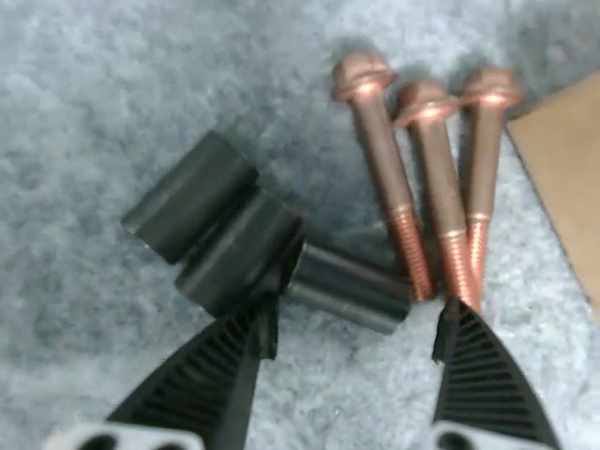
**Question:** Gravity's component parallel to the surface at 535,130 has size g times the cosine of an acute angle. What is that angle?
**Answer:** 1 deg

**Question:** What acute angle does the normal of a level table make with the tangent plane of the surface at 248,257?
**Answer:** 87 deg

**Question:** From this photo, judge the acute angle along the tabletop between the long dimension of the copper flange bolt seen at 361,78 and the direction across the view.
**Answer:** 67 deg

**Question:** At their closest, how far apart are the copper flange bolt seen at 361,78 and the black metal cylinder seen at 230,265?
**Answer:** 2.7 cm

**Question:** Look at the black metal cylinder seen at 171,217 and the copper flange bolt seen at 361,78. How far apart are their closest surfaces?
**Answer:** 3.2 cm

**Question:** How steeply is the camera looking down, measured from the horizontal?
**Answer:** 79 deg

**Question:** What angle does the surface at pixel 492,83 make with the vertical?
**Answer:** 75 deg

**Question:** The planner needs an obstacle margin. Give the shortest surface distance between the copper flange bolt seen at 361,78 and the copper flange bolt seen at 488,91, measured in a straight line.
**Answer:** 1.2 cm

